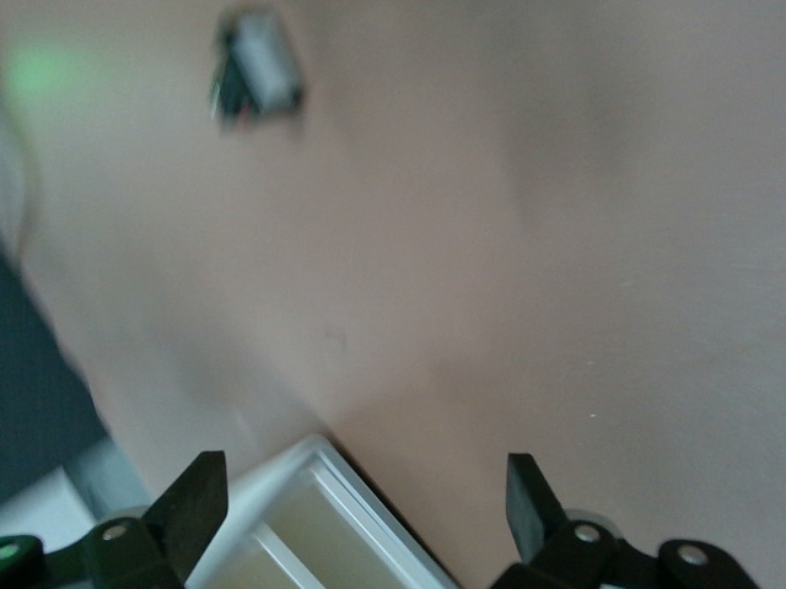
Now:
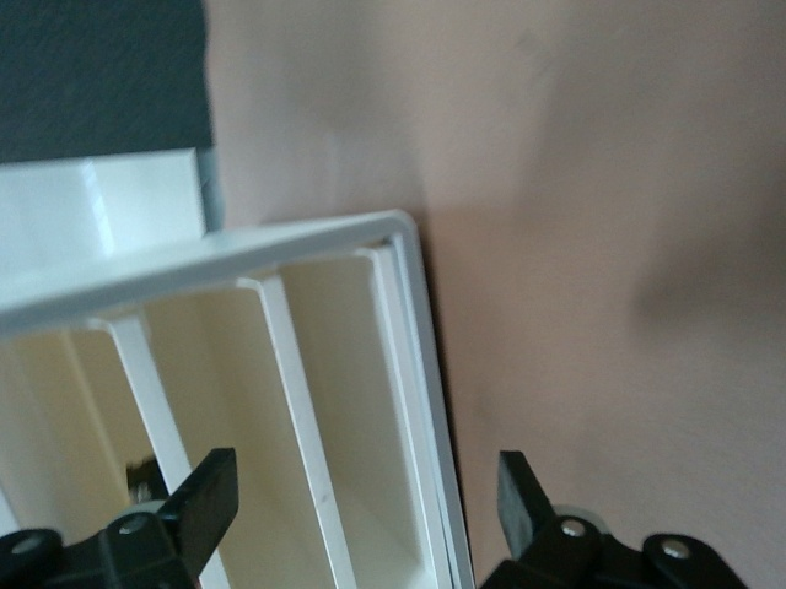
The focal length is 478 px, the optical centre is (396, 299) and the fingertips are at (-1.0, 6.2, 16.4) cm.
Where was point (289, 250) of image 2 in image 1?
[263, 504]
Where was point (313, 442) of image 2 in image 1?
out of view
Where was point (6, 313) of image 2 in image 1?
out of view
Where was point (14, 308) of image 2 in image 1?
out of view
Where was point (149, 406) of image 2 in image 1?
out of view
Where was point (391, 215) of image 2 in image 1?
[308, 440]
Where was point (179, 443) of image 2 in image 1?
out of view
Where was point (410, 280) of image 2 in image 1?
[342, 473]
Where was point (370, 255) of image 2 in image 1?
[308, 472]
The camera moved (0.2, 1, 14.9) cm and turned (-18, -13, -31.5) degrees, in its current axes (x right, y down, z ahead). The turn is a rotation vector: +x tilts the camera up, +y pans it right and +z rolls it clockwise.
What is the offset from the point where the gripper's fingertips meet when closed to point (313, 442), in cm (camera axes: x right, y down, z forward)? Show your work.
Match in image 1: out of view, so can't triangulate
Estimated depth: about 26.6 cm
Right of the camera = (x - centre x) * depth / focal length = (313 - 396) * 26.6 / 478 = -4.6 cm
Down from the camera = (y - centre y) * depth / focal length = (442 - 299) * 26.6 / 478 = 8.0 cm
Offset = (right, down, depth) - fingertips = (-4.6, 8.0, 26.6) - (-1.0, 6.2, 16.4) = (-3.6, 1.8, 10.2) cm
Would closing now pinch that exact spot? no
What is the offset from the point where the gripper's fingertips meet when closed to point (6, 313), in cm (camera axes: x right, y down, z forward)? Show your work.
Match in image 1: out of view, so can't triangulate
Estimated depth: about 17.8 cm
Right of the camera: about -14.7 cm
Down from the camera: about 0.5 cm
Offset = (right, down, depth) - fingertips = (-14.7, 0.5, 17.8) - (-1.0, 6.2, 16.4) = (-13.7, -5.7, 1.4) cm
Would closing now pinch that exact spot? no
